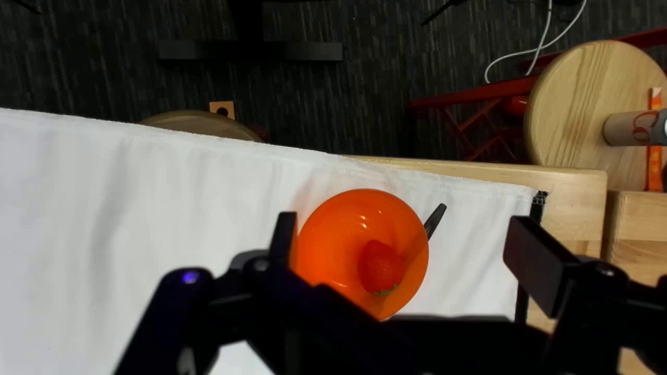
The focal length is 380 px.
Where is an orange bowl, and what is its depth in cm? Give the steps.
Position in the image: (328, 241)
Opposite edges: (309, 217), (424, 277)
Span in the image = sqrt((424 - 309)^2 + (277 - 217)^2) = 130 px
True span: about 11.7 cm
Distance from the camera = focal length * true span / span in the image = 380 * 11.7 / 130 = 34.2 cm
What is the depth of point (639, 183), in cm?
80.5
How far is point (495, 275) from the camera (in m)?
0.400
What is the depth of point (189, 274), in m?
0.104
